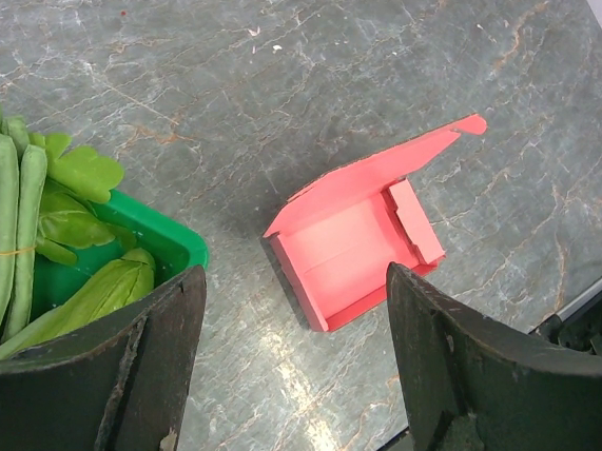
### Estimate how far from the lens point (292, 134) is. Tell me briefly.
Point (292, 134) sits about 36.5 cm away.

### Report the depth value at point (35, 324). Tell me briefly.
Somewhere near 22.6 cm.

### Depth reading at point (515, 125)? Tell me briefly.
47.0 cm.

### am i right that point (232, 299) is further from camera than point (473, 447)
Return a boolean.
True

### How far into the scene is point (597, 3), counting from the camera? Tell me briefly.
Roughly 58.5 cm from the viewpoint.

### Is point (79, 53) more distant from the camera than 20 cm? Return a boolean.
True

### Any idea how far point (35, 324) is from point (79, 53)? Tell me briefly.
Roughly 20.8 cm in a straight line.

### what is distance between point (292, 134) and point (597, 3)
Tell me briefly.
I'd say 54.0 cm.

